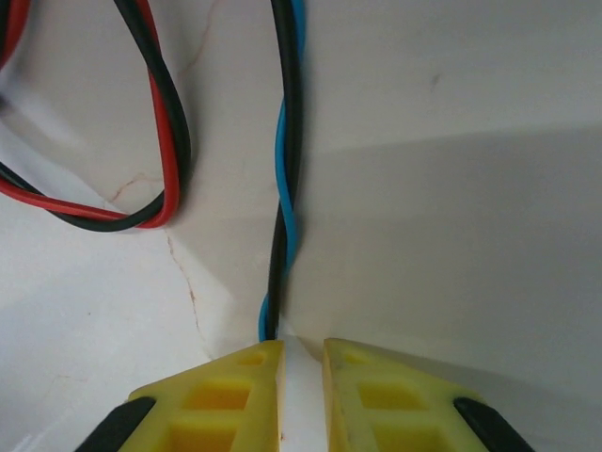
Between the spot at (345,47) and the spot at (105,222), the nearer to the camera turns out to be the spot at (345,47).
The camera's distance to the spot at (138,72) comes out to 8.1cm.
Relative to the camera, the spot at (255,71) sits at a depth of 7.1cm.
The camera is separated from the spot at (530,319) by 7.0cm.
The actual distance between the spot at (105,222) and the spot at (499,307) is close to 9.7cm.
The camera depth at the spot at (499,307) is 7.1cm.
